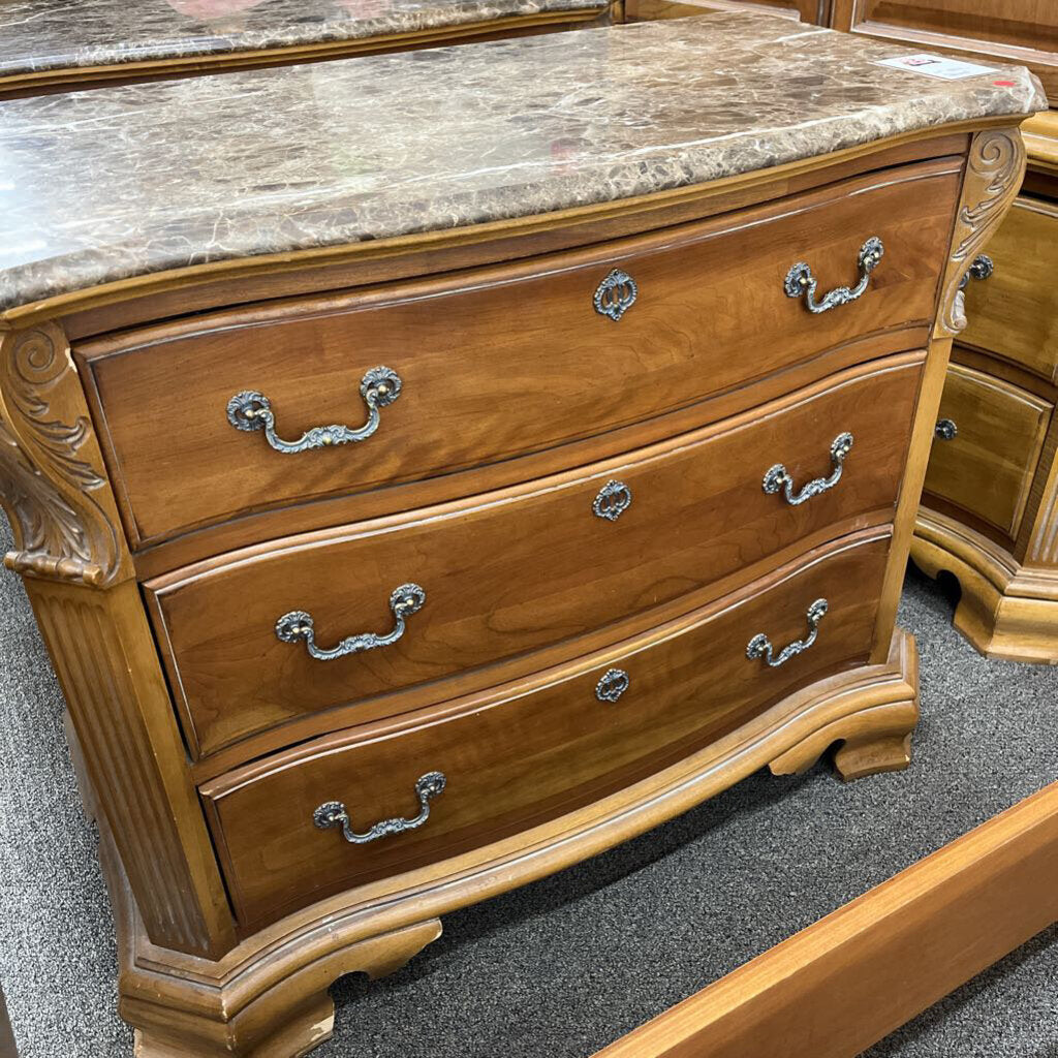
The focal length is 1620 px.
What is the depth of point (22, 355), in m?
1.194
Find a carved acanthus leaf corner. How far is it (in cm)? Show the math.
Pixel: (979, 214)
Edges: (939, 337), (1007, 129)
Size in the image = sqrt((1007 - 939)**2 + (337 - 129)**2) = 219 px
Physical size ~ 20.8 cm
Distance from the camera = focal length * physical size / size in the image = 1620 * 20.8 / 219 = 153.9 cm
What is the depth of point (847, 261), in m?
1.516
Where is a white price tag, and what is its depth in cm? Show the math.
Pixel: (936, 66)
Edges: (875, 60), (998, 71)
Size in the image = sqrt((998 - 875)**2 + (71 - 60)**2) = 123 px
Physical size ~ 11.9 cm
Distance from the camera = focal length * physical size / size in the image = 1620 * 11.9 / 123 = 156.7 cm
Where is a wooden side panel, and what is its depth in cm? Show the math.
Pixel: (136, 759)
Edges: (70, 585), (204, 954)
Size in the image = sqrt((204 - 70)**2 + (954 - 585)**2) = 393 px
Physical size ~ 33.5 cm
Distance from the camera = focal length * physical size / size in the image = 1620 * 33.5 / 393 = 138.1 cm
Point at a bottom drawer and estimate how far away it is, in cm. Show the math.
Pixel: (534, 739)
Edges: (227, 866), (878, 590)
Size in the image = sqrt((878 - 227)**2 + (866 - 590)**2) = 707 px
Physical size ~ 68.2 cm
Distance from the camera = focal length * physical size / size in the image = 1620 * 68.2 / 707 = 156.3 cm
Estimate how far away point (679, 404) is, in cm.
148.0
